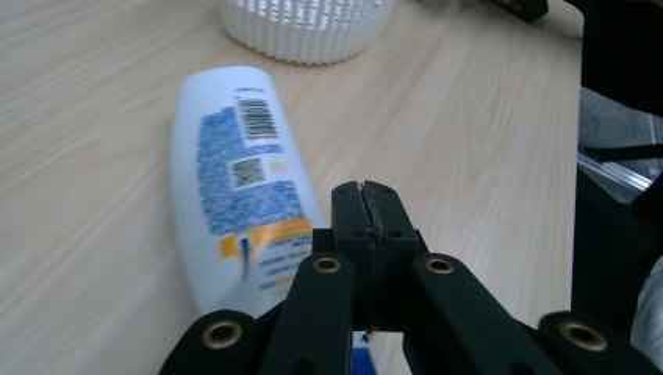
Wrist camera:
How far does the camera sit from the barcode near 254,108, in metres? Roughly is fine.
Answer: about 0.16 m
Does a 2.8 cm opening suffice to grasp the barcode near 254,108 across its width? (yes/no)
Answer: yes
